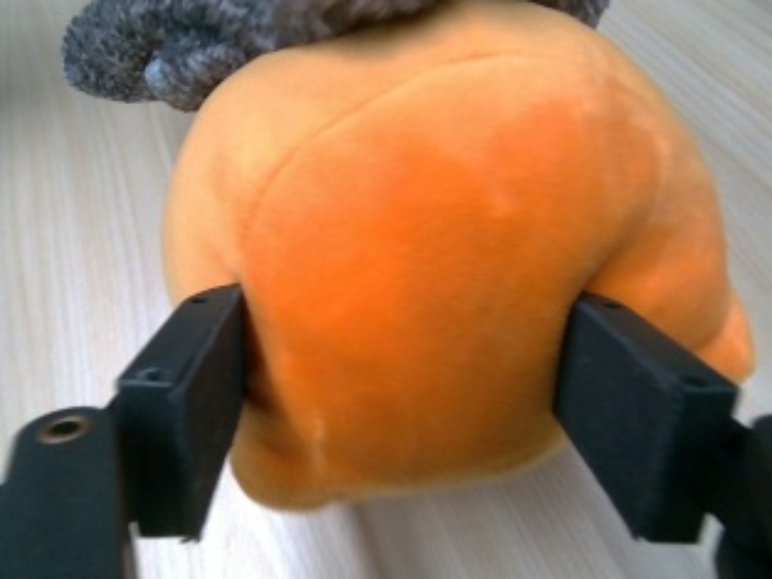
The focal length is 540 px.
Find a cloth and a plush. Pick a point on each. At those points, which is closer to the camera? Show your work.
Cloth: pixel (230, 25), depth ≈ 11.9 cm
Plush: pixel (440, 210), depth ≈ 7.6 cm
Depths: 7.6 < 11.9
Closer to the camera: plush
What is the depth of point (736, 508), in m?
0.062
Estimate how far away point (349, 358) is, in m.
0.081
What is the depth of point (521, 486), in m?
0.154
